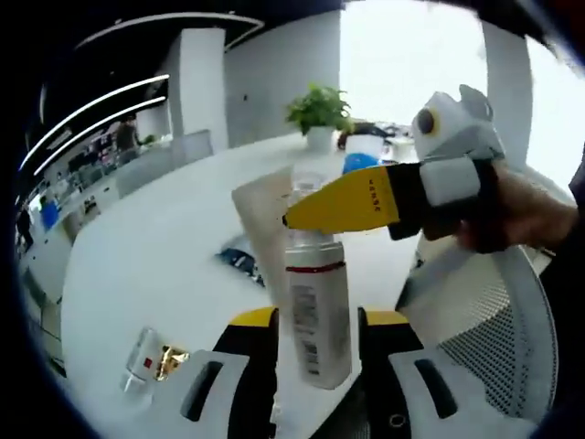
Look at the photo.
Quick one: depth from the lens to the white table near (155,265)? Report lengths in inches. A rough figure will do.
Looks like 12 inches.
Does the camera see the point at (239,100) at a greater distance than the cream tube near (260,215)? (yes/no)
Yes.
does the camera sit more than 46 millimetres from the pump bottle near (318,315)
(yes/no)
Yes.
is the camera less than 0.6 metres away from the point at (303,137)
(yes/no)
No.
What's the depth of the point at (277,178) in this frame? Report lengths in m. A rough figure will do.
Approximately 0.13 metres.
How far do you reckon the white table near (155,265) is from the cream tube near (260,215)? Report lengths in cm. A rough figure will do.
Just about 35 centimetres.
